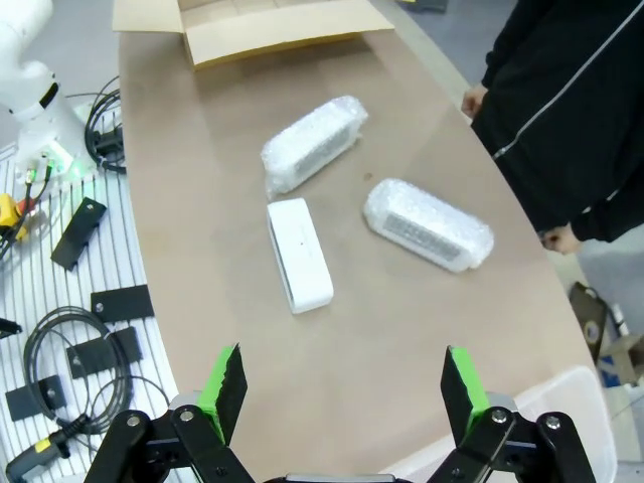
* **lens-to-spot at <489, 54> distance:** 69 cm
* **estimated depth of the spot at <504, 160>:** 65 cm
* **the spot at <528, 214> depth:** 67 cm
* **the spot at <116, 347> range from camera:** 53 cm
* **the spot at <528, 214>–the spot at <489, 54> distance:** 38 cm
* **the spot at <41, 253> depth beyond the spot at <393, 379>:** 16 cm
* **viewer distance to the spot at <580, 276>:** 156 cm
